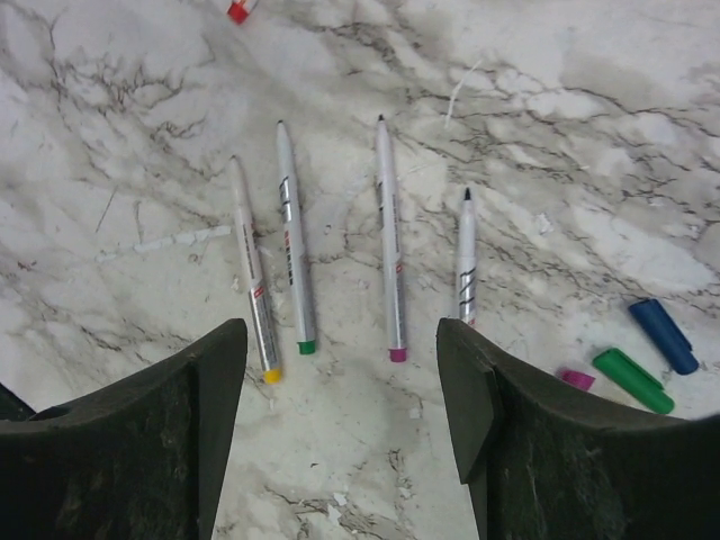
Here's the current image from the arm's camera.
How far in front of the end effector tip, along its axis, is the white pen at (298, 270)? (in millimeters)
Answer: 75 mm
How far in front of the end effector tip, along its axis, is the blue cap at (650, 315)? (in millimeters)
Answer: 37 mm
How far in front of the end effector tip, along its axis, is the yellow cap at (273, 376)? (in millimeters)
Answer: 33 mm
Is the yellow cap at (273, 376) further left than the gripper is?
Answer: yep
